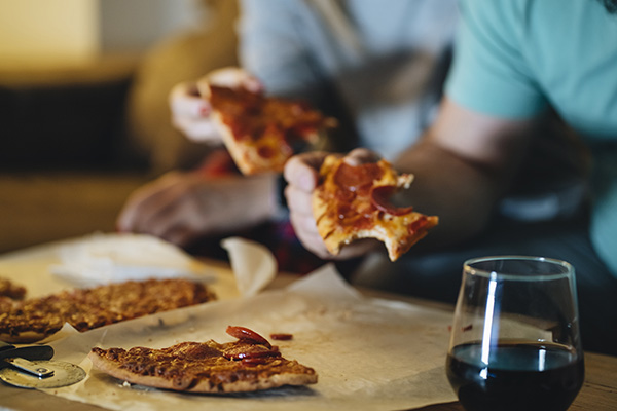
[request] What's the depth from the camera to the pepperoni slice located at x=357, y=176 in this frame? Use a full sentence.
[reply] Measured from the camera, the pepperoni slice located at x=357, y=176 is 100.4 cm away.
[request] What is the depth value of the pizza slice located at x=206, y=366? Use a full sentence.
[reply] The pizza slice located at x=206, y=366 appears at a camera distance of 86.5 cm.
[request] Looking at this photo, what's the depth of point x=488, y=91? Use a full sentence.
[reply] From where the picture was taken, point x=488, y=91 is about 116.3 cm away.
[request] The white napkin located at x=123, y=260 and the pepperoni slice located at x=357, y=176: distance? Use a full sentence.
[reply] The estimated distance from the pepperoni slice located at x=357, y=176 to the white napkin located at x=123, y=260 is 31.9 cm.
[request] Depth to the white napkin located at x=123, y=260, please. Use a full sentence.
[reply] Along the camera's viewing axis, the white napkin located at x=123, y=260 is 119.2 cm out.
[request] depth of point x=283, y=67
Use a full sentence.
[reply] Seen from the camera, point x=283, y=67 lies at a depth of 151.3 cm.
